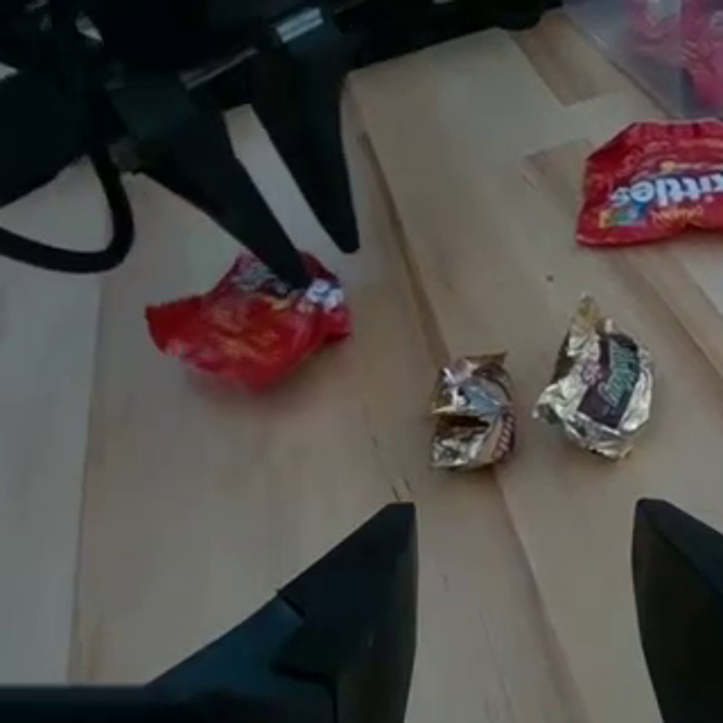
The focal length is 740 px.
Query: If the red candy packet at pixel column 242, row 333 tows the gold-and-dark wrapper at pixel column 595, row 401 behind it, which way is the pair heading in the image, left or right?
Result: Left
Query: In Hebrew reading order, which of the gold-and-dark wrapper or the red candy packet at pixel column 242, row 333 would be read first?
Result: The gold-and-dark wrapper
